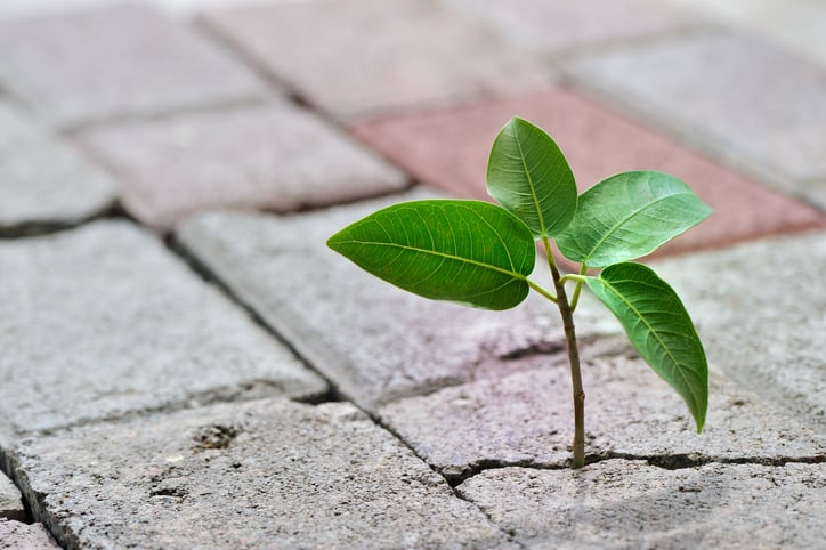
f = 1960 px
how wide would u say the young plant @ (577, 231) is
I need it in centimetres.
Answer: 8.8 centimetres.
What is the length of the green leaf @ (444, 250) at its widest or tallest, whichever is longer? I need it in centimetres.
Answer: 5.1 centimetres.
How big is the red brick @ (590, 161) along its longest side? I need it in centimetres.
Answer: 18.5 centimetres.
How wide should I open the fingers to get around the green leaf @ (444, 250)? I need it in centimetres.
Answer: 2.5 centimetres.
